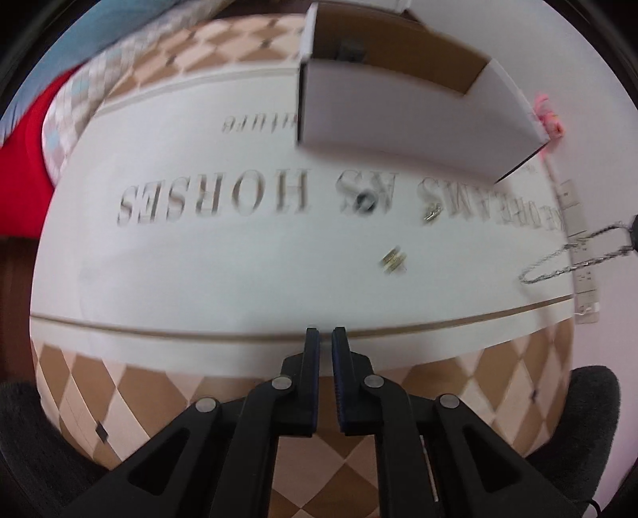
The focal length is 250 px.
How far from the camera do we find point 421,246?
146 millimetres

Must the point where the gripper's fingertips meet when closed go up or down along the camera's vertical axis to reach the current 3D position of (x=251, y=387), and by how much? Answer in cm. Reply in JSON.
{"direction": "down", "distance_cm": 2.9}

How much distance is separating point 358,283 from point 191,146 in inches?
6.03

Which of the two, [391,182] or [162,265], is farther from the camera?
[391,182]

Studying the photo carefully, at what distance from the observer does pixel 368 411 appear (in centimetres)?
6.6

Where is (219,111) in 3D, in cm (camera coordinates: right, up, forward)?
(-8.1, 12.8, 15.4)

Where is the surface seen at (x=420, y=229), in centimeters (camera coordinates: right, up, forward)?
(6.5, 2.7, 14.9)

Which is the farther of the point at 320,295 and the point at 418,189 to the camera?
the point at 418,189

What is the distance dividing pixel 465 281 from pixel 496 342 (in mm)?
55

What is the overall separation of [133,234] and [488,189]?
277 mm

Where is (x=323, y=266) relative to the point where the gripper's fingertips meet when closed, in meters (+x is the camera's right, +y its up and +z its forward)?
(0.002, 0.037, 0.007)

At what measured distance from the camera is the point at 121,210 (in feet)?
0.427

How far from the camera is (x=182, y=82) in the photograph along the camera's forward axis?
160mm

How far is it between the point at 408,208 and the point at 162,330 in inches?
6.83

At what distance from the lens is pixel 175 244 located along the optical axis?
13.1 cm

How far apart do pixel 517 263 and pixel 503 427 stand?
13.8 centimetres

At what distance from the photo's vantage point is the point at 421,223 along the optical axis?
5.90 inches

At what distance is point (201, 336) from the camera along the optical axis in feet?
0.401

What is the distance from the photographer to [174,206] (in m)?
0.135

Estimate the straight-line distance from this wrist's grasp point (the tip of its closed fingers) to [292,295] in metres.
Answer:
0.026

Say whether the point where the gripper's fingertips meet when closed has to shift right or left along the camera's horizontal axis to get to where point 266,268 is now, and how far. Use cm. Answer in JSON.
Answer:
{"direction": "left", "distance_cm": 3.0}

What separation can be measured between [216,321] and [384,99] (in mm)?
154

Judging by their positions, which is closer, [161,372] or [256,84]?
[161,372]

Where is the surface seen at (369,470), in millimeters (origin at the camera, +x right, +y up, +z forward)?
(31, -127, 114)

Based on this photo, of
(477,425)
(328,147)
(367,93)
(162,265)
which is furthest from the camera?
(328,147)

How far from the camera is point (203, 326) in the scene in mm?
124

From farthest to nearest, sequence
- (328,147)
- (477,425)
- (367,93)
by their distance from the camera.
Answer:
1. (328,147)
2. (367,93)
3. (477,425)
